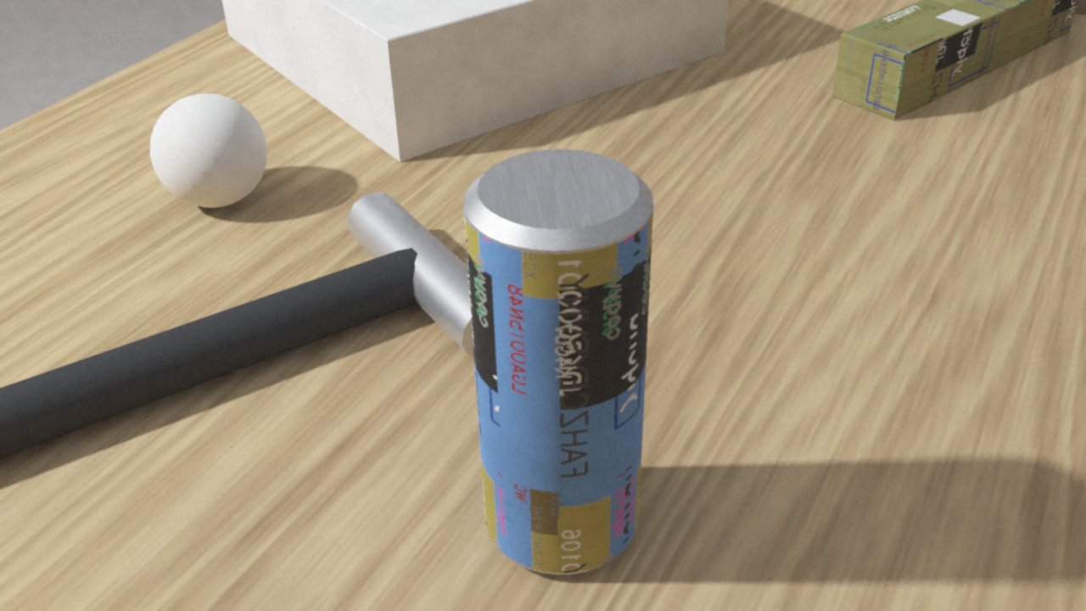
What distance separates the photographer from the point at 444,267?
1.529 feet

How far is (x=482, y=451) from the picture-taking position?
0.351 metres

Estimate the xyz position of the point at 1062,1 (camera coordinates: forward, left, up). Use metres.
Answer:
(0.702, -0.333, 0.195)

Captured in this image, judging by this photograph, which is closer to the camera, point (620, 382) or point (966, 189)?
point (620, 382)

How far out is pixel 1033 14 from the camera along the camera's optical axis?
68.3cm

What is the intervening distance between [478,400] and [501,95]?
0.317m

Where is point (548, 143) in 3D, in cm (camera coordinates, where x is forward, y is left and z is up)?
(61.4, -0.3, 9.1)

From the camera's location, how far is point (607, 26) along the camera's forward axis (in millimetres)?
642

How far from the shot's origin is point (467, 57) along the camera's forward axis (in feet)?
1.943

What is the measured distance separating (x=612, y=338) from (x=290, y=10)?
0.422 metres

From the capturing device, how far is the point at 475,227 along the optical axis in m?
0.295

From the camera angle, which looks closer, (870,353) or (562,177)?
(562,177)

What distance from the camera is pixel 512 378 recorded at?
1.031ft

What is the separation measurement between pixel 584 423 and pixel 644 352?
0.028 meters

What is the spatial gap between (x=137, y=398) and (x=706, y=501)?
221 mm

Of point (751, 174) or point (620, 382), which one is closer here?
point (620, 382)

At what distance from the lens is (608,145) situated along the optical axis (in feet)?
2.004
